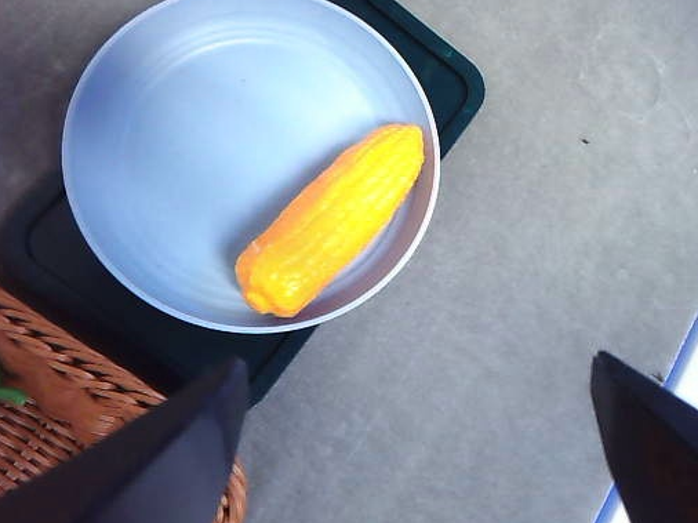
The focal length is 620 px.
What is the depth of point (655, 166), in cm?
44.9
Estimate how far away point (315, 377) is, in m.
0.359
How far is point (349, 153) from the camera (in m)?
0.360
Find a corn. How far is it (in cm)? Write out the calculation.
Position in the image: (342, 210)
Edge pixels: (249, 303), (421, 131)
Apparent size = sqrt((421 - 249)**2 + (303 - 131)**2) = 243 px
Real size ~ 14.0 cm
Distance = focal length * real size / apparent size = 620 * 14.0 / 243 = 35.7 cm
